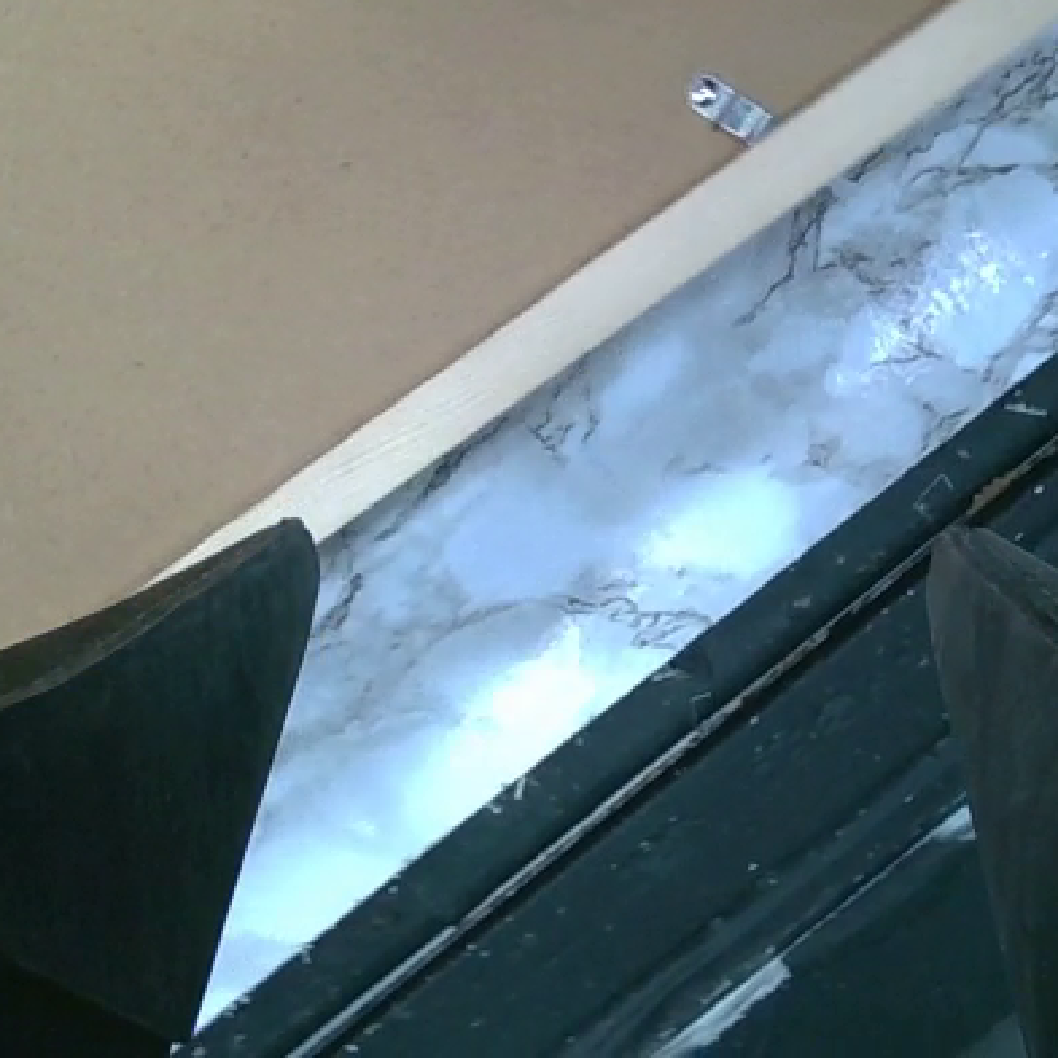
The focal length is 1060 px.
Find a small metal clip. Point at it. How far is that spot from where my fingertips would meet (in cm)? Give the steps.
Where the fingertips would meet: pixel (626, 557), depth ≈ 14.9 cm
Small metal clip: pixel (714, 100), depth ≈ 22.5 cm
Forward = object depth − fingertip depth = 22.5 − 14.9 = 7.6 cm
Right of the fingertips ≈ 1.5 cm
Down from the fingertips ≈ -8.8 cm
Total distance = √(forward² + right² + down²) = √(7.6² + 1.5² + (-8.8)²) = 11.7 cm
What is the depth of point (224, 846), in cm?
11.8
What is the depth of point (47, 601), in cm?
25.5
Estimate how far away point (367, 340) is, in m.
0.24
